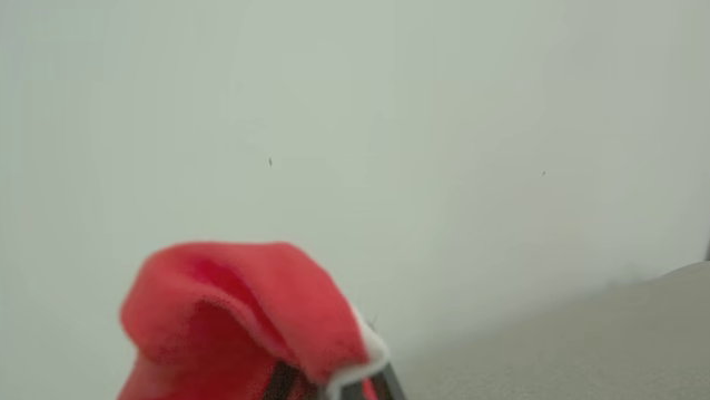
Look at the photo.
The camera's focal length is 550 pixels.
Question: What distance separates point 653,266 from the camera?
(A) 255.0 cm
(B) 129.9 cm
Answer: B

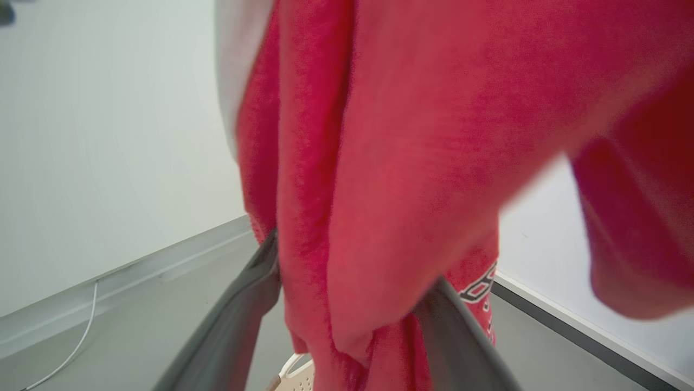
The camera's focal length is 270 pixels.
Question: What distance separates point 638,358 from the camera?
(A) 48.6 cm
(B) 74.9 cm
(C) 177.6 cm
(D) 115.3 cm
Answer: A

